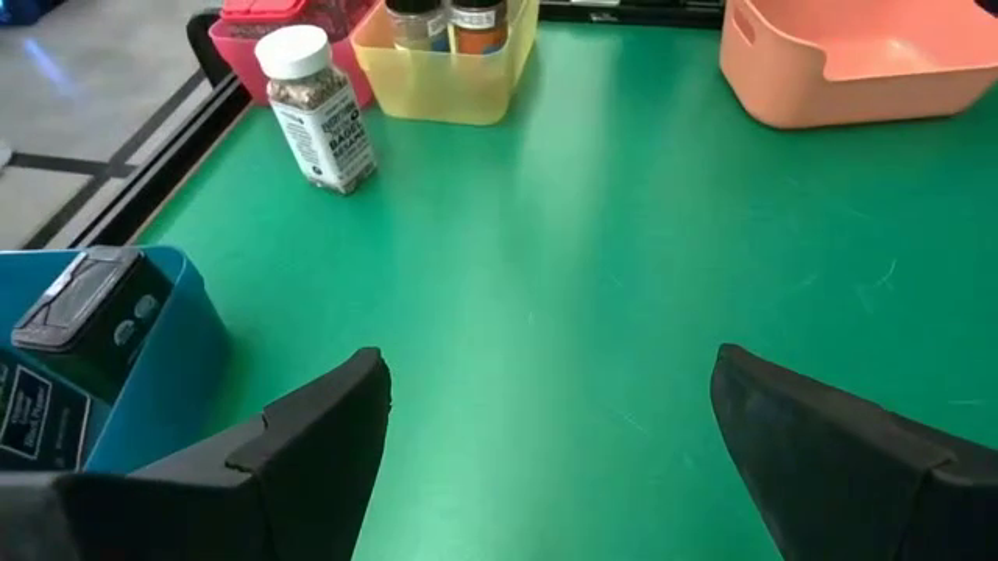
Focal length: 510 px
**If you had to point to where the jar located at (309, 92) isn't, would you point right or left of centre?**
right

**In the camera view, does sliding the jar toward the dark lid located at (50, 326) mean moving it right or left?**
left

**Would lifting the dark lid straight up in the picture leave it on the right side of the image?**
no

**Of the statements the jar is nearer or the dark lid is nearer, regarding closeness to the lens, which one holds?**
the dark lid is nearer

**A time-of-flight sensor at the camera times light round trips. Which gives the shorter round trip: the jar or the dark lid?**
the dark lid

